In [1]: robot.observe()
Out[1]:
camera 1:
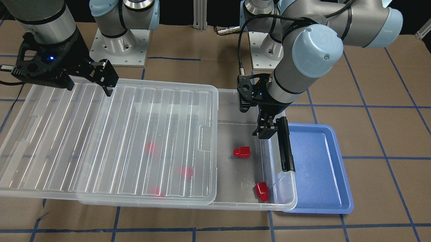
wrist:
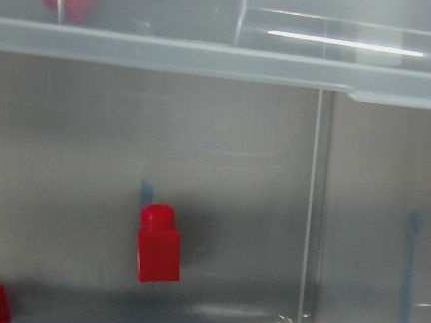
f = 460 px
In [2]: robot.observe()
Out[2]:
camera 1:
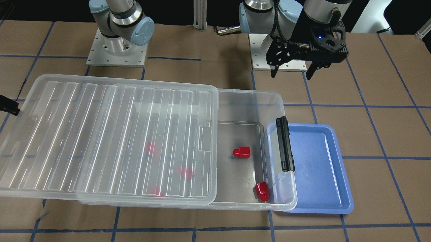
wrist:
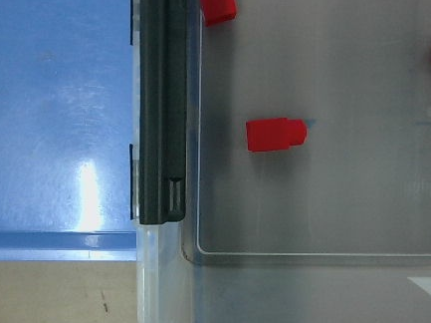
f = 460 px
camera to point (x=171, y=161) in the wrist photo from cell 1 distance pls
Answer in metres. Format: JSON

{"answer_m": 0.38}

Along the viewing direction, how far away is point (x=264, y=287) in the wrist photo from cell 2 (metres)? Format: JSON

{"answer_m": 0.50}

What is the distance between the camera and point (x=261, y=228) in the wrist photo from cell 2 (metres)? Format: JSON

{"answer_m": 0.50}

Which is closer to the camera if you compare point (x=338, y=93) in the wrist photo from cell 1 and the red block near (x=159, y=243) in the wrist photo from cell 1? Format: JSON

{"answer": "red block near (x=159, y=243) in the wrist photo from cell 1"}

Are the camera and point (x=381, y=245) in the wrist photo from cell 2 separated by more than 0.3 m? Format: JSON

{"answer": true}

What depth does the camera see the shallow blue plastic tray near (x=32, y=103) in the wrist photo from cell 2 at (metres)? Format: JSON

{"answer_m": 0.47}

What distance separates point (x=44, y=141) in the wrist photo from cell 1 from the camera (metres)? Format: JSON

{"answer_m": 0.36}

